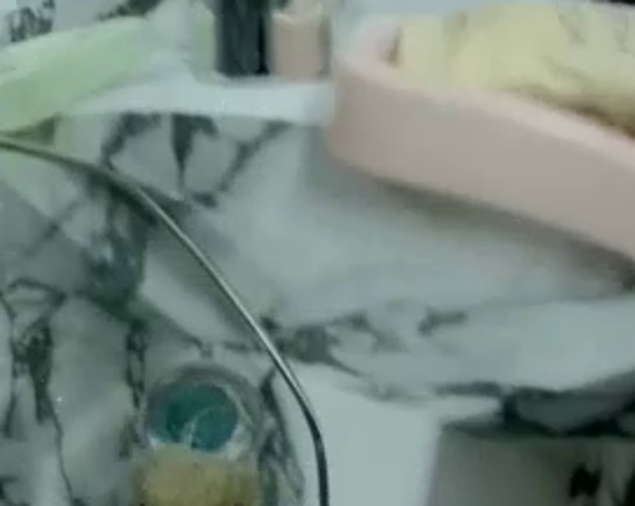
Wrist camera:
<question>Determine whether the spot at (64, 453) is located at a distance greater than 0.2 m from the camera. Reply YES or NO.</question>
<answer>NO</answer>
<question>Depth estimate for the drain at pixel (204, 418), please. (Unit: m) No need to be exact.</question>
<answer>0.15 m</answer>
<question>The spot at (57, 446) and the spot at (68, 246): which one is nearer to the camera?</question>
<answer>The spot at (57, 446)</answer>
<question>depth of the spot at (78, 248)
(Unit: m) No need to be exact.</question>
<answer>0.16 m</answer>
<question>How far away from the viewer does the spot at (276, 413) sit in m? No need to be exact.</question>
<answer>0.16 m</answer>
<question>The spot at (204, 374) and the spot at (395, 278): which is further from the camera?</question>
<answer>The spot at (204, 374)</answer>
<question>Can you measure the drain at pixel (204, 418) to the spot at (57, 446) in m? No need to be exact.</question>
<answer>0.08 m</answer>
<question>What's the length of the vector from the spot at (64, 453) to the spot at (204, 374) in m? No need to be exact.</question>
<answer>0.08 m</answer>
